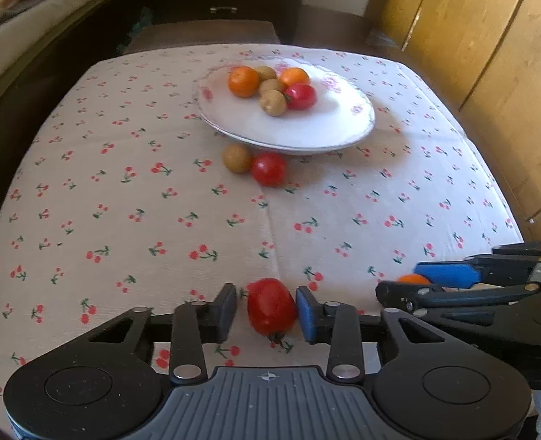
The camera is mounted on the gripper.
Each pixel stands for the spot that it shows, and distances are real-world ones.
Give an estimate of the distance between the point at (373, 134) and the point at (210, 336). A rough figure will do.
271 millimeters
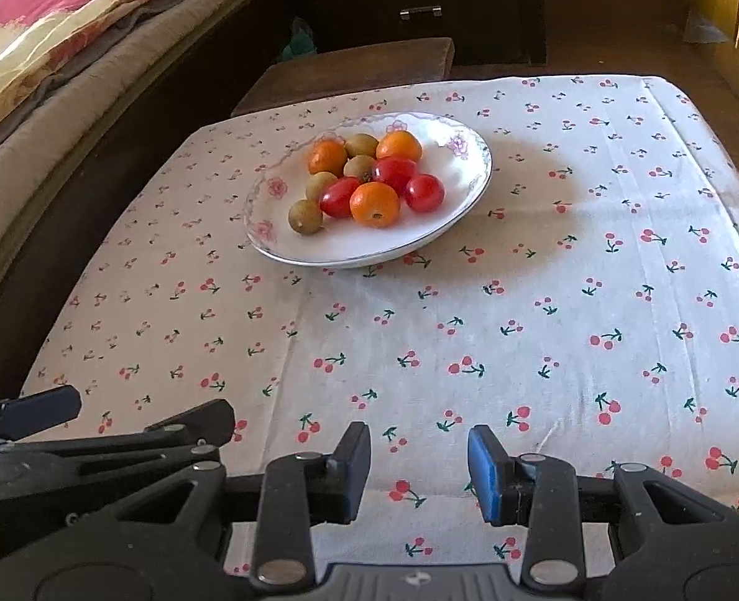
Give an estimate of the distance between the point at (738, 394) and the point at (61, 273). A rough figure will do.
569 millimeters
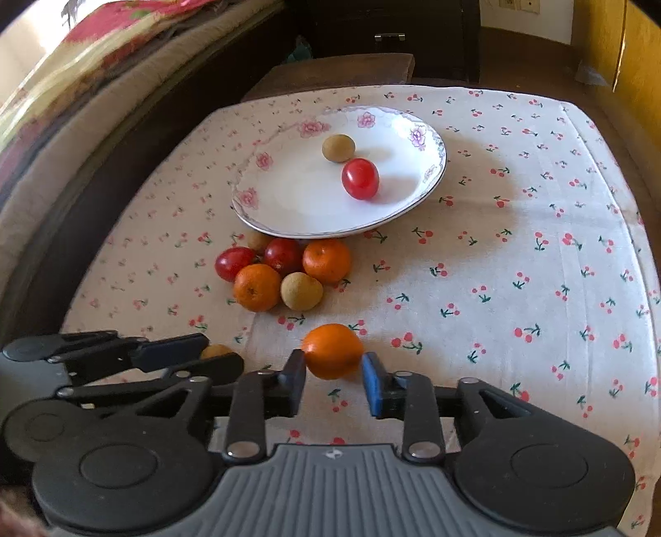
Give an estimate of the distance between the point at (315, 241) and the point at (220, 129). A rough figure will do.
313 millimeters
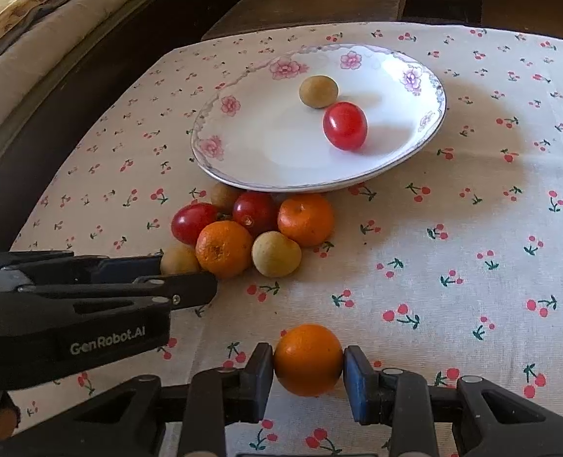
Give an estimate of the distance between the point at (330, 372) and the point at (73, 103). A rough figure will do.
453 millimeters
